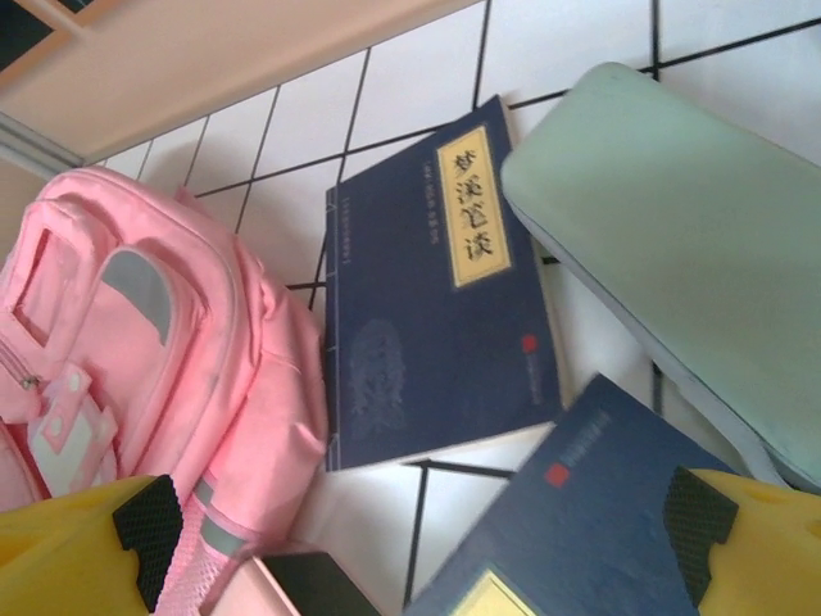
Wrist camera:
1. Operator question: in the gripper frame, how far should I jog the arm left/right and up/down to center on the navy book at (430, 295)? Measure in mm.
You'd move 8 mm right and 36 mm down.
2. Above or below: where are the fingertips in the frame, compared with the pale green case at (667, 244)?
In the frame, the fingertips are below the pale green case at (667, 244).
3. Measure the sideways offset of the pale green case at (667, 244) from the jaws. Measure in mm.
It's 86 mm right.
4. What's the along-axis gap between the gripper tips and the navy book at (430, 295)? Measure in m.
0.170 m.
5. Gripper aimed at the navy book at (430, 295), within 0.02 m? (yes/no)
No
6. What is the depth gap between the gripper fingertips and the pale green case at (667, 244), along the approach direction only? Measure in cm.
About 9.8 cm, forward only.
